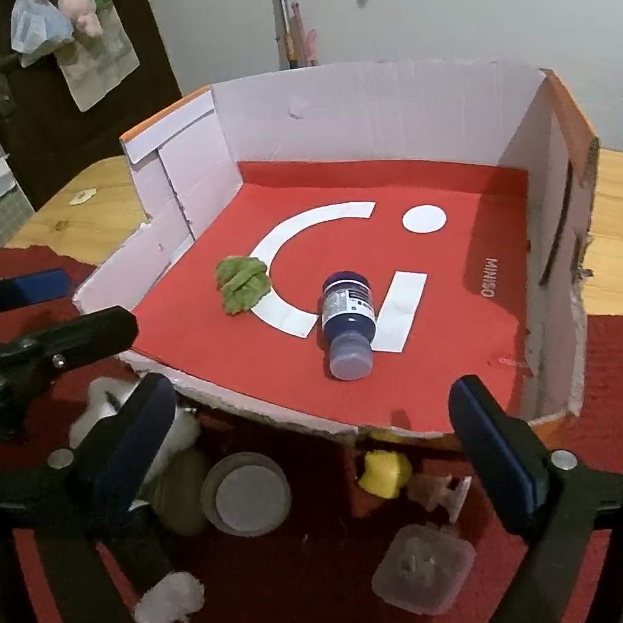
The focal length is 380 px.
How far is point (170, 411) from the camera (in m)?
0.103
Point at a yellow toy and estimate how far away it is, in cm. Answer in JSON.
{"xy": [384, 471], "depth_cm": 14.1}
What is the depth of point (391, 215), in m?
0.288
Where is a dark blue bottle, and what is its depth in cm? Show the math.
Position in the image: (347, 323)
Opposite edges: (320, 331), (376, 320)
Apparent size = √((376 - 320)² + (331 - 320)²) = 57 px
Real size ≈ 2.9 cm
Distance = focal length · real size / apparent size = 380 · 2.9 / 57 = 19.3 cm
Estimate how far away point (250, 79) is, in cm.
29.1
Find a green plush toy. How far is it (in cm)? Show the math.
Position in the image: (242, 282)
Opposite edges: (237, 256), (249, 310)
Apparent size = √((249 - 237)² + (310 - 256)²) = 55 px
Real size ≈ 3.6 cm
Distance = focal length · real size / apparent size = 380 · 3.6 / 55 = 24.9 cm
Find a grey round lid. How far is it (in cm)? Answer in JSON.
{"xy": [245, 493], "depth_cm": 15.7}
